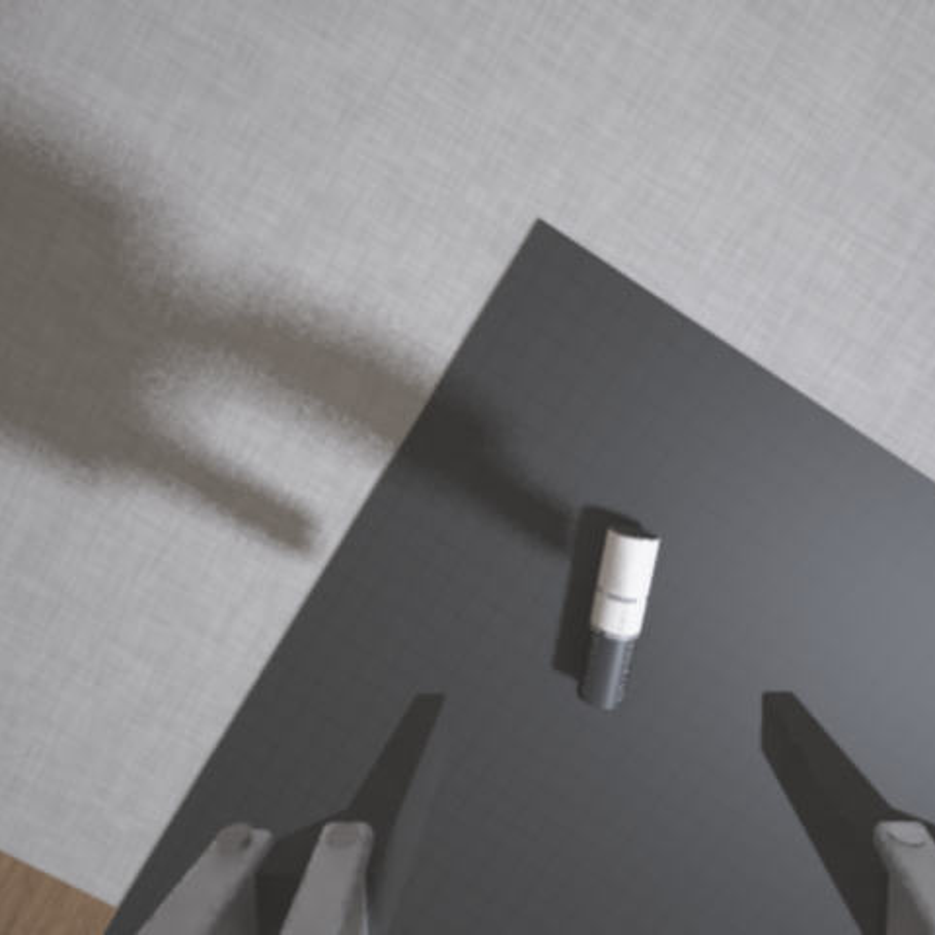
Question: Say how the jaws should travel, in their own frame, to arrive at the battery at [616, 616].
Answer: 0.6 cm to the right, 0.8 cm up, 4.3 cm forward

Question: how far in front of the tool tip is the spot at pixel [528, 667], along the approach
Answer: about 5.8 cm

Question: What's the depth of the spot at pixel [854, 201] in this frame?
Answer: about 18.1 cm

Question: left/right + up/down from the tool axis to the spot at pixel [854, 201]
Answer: 7.0 cm to the right, 12.1 cm up

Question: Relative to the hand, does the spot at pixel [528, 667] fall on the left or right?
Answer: left

